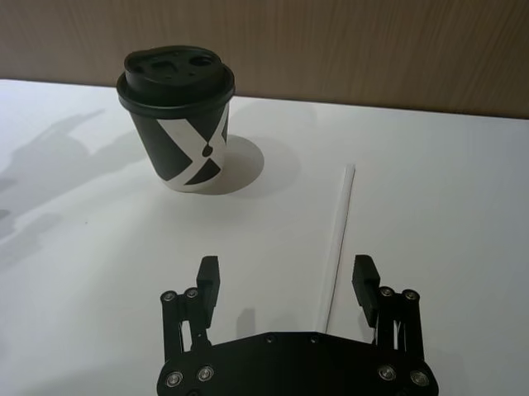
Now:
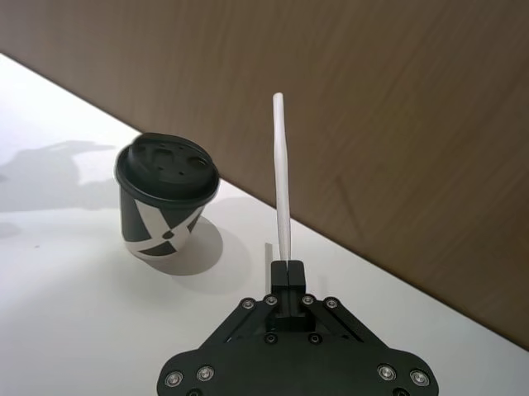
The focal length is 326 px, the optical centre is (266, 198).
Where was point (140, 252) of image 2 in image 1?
[186, 184]
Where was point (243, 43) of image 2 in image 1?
out of view
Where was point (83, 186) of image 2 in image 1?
[96, 154]
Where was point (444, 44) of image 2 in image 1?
out of view
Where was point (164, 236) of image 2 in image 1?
[203, 153]
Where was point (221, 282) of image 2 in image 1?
[276, 182]
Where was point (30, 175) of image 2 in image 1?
[40, 164]
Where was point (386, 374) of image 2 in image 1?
on the gripper
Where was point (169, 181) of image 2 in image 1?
[184, 85]
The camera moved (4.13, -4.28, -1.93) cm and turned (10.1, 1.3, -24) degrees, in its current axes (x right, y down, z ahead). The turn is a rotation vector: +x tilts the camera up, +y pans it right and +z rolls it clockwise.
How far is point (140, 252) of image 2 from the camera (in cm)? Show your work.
In image 1: (186, 184)
Lens distortion: small
Without the rotation = (186, 184) rotated by (-10.1, -1.3, 24) degrees = (179, 207)
Shift in y = 207 - 252 = -45 px
Pixels from centre = 207 - 198 = 9 px
Depth = (focal length × move down - pixels from centre × move ahead) / shift = (326 × (-4.28) - 9 × (-1.93)) / (-45) = (-1395.28 - (-17.37)) / (-45) = -1377.91 / (-45) = 30.6 cm
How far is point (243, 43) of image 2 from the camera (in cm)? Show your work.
In image 1: out of view, so can't triangulate
Depth ≈ 35.0 cm
